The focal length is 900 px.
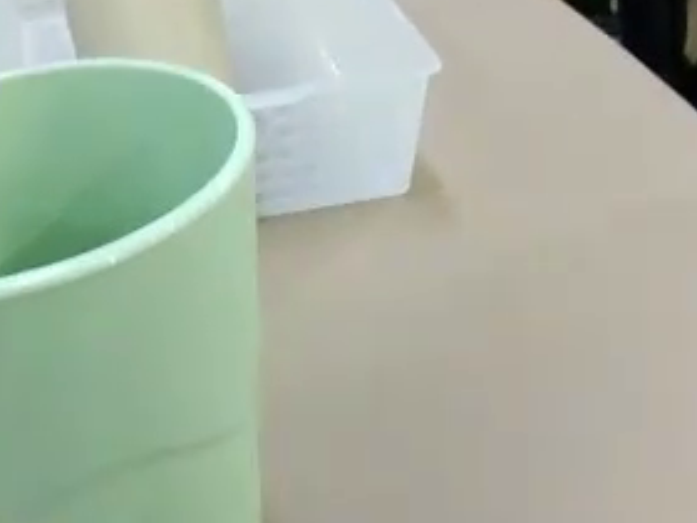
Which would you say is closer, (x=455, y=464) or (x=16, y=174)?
(x=16, y=174)

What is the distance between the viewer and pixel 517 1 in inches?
26.26

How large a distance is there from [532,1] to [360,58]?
9.44 inches

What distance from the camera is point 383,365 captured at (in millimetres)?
337

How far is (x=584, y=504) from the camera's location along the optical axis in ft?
0.919

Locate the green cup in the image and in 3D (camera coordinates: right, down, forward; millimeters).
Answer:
(60, 380), at (-42, 17, 127)

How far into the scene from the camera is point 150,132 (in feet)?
0.590

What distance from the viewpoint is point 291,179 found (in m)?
0.409

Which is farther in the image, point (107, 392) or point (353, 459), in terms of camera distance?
point (353, 459)

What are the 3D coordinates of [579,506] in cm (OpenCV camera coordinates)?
(7.7, 7.7, 27.9)

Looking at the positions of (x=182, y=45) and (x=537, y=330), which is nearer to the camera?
(x=537, y=330)

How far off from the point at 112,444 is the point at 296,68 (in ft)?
1.495

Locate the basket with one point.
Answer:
(346, 55)

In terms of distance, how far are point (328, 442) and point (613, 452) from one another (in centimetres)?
10.0

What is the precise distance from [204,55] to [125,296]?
0.307m

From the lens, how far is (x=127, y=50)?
0.403m

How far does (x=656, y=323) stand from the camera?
35.6 centimetres

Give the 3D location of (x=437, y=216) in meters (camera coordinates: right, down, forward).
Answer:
(0.042, -0.021, 0.421)

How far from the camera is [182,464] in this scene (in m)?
0.153
